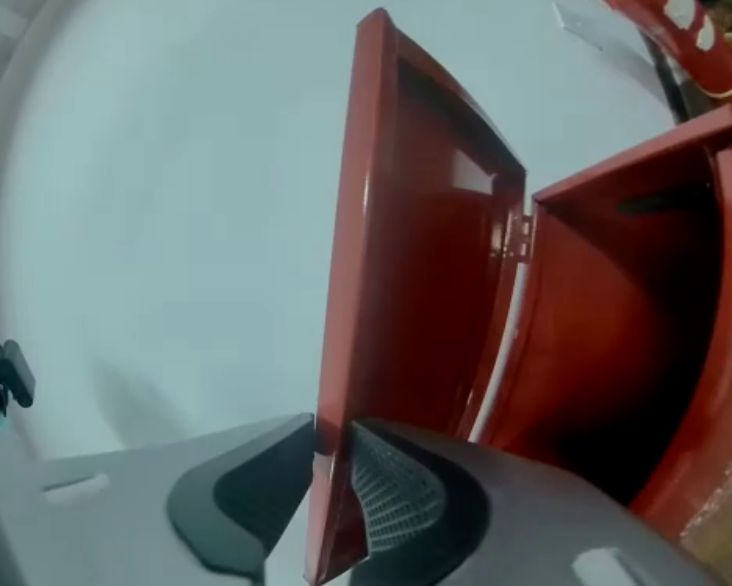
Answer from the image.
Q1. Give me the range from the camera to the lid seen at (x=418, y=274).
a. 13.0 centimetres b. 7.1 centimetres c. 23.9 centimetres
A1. a

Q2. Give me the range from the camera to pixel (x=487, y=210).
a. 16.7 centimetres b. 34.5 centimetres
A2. a

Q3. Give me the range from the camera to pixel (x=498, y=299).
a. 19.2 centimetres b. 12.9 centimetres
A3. a

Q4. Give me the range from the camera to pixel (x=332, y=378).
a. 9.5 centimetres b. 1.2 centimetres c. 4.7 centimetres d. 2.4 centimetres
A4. a

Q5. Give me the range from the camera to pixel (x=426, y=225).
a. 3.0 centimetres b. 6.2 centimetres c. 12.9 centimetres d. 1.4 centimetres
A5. c

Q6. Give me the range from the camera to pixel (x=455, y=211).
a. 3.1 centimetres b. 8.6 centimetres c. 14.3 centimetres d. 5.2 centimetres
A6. c

